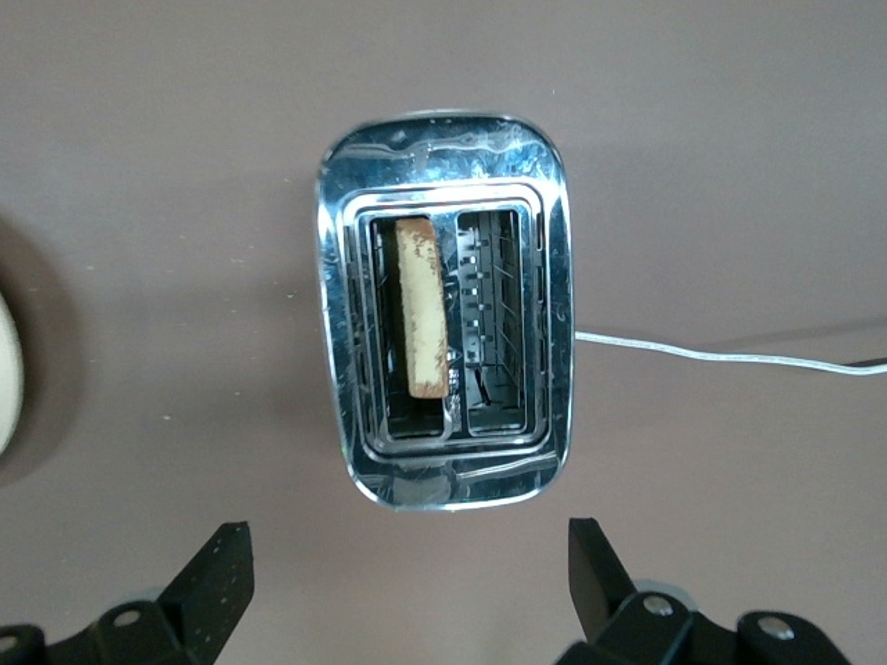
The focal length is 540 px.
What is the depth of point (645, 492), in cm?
55.6
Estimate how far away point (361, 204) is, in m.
0.308
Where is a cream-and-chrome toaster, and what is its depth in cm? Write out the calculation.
Pixel: (446, 308)
Edges: (438, 111), (456, 508)
Size in the image = √((456 - 438)² + (508 - 111)²) = 397 px
Real size ≈ 24.4 cm
Distance = focal length × real size / size in the image = 540 × 24.4 / 397 = 33.2 cm
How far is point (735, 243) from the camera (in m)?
0.504
